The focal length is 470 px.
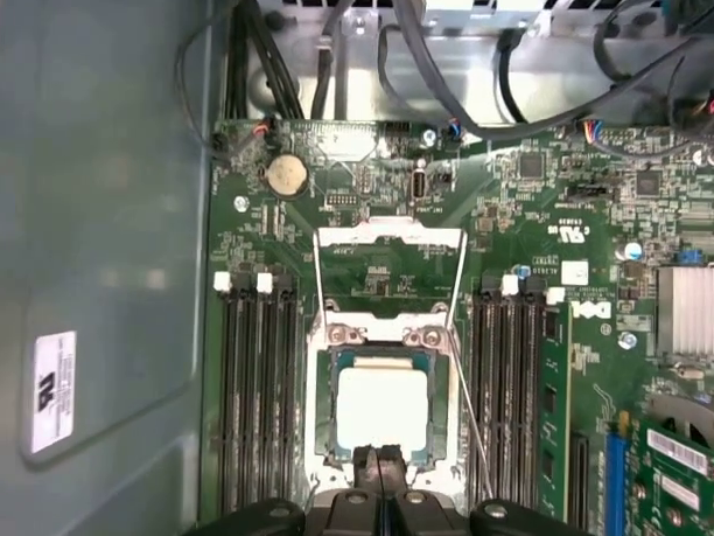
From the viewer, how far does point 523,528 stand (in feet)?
0.319

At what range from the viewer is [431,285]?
233mm

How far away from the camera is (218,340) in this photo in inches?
9.12

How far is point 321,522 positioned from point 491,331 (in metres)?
0.149

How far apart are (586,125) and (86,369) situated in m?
0.226

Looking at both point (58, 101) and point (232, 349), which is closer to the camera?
point (58, 101)

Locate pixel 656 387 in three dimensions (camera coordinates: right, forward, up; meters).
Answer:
(0.148, 0.228, -0.059)

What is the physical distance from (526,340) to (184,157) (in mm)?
183

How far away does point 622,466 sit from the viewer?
218 mm

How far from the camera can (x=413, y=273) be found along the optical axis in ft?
0.764

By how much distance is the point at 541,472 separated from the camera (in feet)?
0.714

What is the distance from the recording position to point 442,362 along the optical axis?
0.228m

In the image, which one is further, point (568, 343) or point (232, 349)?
point (232, 349)

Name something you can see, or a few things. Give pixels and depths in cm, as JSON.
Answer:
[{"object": "cpu", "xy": [382, 406], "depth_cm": 22.2}, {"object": "green motherboard", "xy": [526, 210], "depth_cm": 23.3}]

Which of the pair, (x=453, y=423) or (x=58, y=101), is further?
(x=453, y=423)

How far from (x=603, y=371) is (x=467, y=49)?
182 mm

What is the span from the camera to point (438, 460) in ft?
0.743

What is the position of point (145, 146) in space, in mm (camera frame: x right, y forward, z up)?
(-79, 171, 45)
